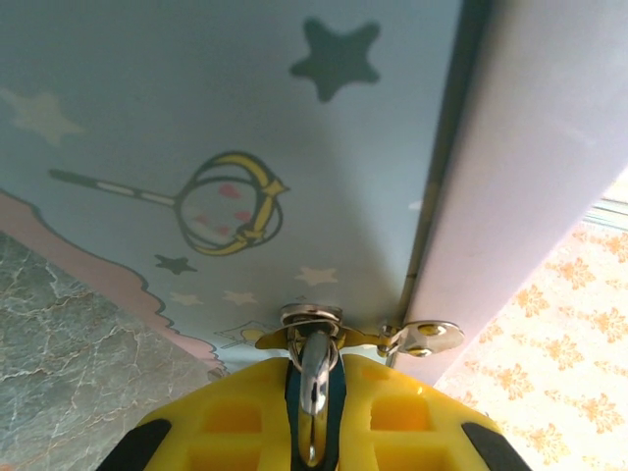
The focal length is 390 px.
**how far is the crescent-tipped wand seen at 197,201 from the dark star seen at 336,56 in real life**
About 3.0 cm.

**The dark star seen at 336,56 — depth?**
About 3.9 cm.

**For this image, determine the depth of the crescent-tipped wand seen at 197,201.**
About 5.9 cm.

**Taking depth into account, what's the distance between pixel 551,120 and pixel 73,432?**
About 16.9 cm.

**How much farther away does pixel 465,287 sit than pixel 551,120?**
About 3.0 cm.

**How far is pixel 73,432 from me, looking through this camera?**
About 13.7 cm.

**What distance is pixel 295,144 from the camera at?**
About 4.9 cm.

